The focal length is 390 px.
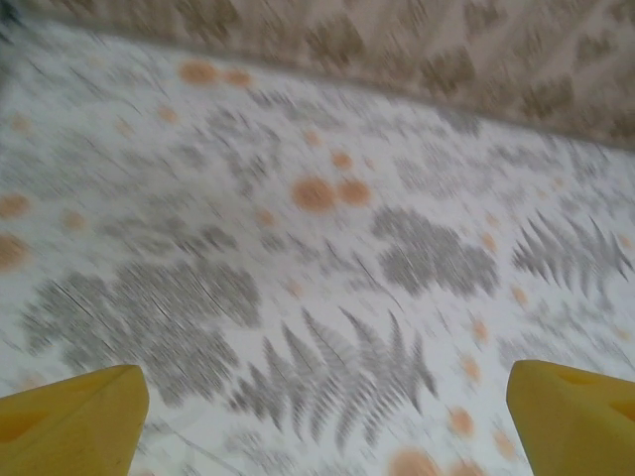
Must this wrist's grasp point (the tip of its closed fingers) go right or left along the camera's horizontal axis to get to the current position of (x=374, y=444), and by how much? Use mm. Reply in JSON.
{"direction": "right", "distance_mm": 36}

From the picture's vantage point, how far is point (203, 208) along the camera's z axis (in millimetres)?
323

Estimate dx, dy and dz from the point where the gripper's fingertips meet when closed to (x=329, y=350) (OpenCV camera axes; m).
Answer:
(0.005, 0.050, 0.198)

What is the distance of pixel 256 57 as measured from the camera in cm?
44.6

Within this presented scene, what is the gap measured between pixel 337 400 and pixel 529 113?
45.6 cm

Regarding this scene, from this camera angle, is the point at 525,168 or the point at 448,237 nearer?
the point at 448,237

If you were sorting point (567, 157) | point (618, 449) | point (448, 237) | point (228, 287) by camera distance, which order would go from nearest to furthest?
point (618, 449) < point (228, 287) < point (448, 237) < point (567, 157)

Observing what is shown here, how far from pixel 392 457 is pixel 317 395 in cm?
6.7

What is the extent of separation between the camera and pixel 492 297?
1.152ft

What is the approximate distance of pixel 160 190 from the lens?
322 millimetres

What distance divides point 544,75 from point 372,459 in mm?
466

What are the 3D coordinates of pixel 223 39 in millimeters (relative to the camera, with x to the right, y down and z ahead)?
(-111, -228, 439)

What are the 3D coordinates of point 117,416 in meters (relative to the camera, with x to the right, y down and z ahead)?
(-0.044, 0.038, 0.082)

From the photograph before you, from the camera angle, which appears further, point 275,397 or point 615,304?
point 615,304

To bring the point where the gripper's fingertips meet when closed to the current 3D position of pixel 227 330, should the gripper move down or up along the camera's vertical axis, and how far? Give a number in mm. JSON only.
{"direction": "down", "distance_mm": 33}

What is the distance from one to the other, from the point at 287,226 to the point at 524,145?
1.078 feet

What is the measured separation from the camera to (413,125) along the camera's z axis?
43.9cm

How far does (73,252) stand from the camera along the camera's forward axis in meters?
0.281

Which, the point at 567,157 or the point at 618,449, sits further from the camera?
the point at 567,157

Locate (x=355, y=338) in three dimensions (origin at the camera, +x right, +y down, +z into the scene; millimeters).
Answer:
(27, 78, 301)

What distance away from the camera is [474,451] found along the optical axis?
0.281 meters

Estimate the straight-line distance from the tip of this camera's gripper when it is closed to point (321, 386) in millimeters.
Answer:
198

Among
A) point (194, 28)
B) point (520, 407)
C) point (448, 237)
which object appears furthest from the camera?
point (194, 28)

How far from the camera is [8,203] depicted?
28.6 cm

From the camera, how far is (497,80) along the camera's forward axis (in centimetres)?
47.3

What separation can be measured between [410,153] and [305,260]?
0.180 metres

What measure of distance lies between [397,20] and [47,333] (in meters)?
0.428
